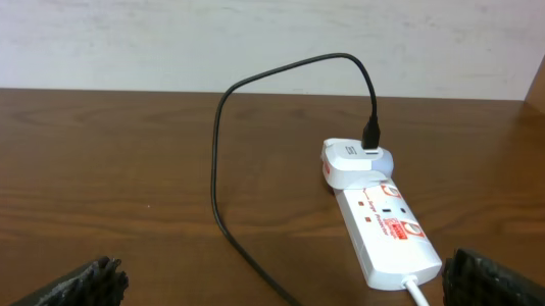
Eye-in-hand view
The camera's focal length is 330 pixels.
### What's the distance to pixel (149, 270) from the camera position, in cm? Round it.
27 cm

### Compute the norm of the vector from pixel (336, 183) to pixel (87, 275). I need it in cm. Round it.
29 cm

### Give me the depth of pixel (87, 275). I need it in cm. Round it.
8 cm

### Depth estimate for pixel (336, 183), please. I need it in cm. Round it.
34 cm

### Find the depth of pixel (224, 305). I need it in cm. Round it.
25 cm

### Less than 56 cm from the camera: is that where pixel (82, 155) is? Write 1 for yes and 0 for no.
1

